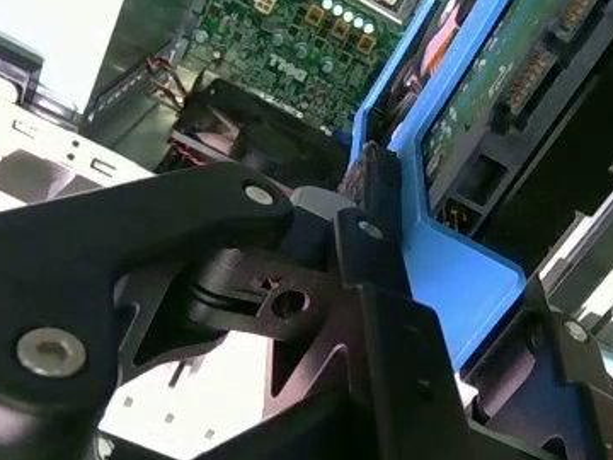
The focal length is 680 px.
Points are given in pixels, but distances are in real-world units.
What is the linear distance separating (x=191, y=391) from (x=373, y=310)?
1.825 feet

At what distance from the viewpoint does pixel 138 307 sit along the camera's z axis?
97 mm

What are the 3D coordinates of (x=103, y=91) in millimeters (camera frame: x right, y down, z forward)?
(-97, -67, 344)

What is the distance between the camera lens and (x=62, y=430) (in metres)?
0.067

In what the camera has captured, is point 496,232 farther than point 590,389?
Yes

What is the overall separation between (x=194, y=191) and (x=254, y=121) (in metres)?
0.289

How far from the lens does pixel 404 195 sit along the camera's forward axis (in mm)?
141

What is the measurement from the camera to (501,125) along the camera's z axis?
12.6 centimetres

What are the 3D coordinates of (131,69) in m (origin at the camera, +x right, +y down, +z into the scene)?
(-0.093, -0.086, 0.382)

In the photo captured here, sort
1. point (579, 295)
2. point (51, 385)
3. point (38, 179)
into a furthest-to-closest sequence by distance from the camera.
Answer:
point (38, 179), point (579, 295), point (51, 385)

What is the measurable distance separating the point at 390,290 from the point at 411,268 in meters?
0.028

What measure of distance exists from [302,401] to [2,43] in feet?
0.965

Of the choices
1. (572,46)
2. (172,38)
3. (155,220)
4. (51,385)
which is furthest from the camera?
(172,38)

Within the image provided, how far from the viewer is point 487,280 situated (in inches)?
5.05

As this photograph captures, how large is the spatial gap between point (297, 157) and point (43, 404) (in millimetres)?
321

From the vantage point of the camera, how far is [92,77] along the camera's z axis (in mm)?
324

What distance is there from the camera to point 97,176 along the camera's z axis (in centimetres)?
33.2

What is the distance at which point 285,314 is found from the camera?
0.114 metres

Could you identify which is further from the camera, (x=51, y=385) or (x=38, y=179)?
(x=38, y=179)

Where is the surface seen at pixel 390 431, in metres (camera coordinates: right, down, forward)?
(0.009, 0.022, 0.072)

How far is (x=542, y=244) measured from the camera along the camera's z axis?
5.23 inches

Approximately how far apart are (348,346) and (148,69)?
34.9 cm

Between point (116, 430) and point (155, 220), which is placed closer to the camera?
point (155, 220)
